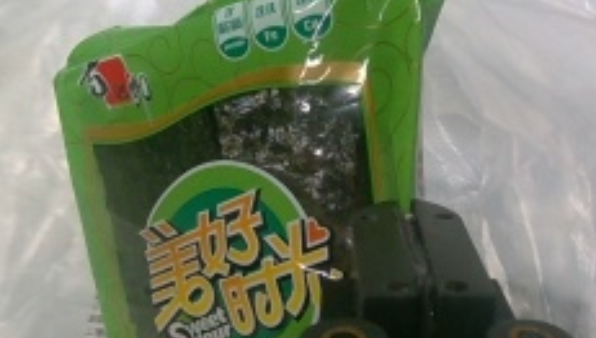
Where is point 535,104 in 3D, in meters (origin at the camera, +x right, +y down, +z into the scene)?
(0.079, -0.021, 0.180)

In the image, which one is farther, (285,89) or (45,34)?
(45,34)

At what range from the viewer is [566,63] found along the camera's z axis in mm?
182

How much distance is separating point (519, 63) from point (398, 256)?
0.13 m

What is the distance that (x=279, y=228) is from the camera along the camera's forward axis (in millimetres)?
123

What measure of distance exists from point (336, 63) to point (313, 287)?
0.05 metres

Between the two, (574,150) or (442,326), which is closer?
(442,326)

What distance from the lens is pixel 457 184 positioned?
7.16 inches

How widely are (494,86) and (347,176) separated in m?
0.10

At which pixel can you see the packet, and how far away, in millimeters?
[236,205], 128 millimeters

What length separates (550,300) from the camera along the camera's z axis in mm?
159

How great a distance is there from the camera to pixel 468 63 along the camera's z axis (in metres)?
0.20

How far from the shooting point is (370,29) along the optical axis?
0.11 m

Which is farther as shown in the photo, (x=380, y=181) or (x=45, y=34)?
(x=45, y=34)

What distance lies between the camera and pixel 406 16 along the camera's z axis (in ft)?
0.35

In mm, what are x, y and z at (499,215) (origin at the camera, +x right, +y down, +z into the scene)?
(64, 15, 173)

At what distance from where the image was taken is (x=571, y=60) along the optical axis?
0.18 metres

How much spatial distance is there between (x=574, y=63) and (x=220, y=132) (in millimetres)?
124
